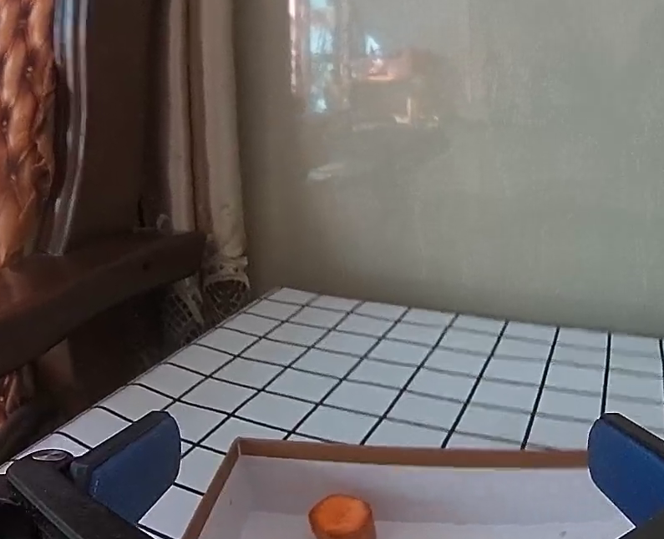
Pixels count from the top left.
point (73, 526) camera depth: 0.08 m.
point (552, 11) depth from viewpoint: 0.51 m.
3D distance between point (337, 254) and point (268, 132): 0.15 m.
